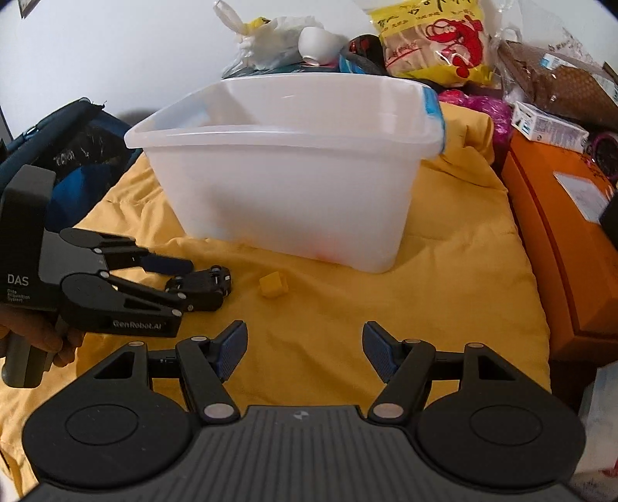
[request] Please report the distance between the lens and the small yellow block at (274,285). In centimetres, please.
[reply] 24.1 centimetres.
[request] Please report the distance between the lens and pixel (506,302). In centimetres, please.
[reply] 21.4 centimetres.
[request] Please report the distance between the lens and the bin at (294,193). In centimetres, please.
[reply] 21.8 centimetres.
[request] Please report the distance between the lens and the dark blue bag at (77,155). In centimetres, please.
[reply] 77.7 centimetres.
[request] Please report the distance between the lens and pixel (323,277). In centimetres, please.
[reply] 26.2 centimetres.
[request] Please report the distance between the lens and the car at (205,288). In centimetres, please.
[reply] 24.3 centimetres.
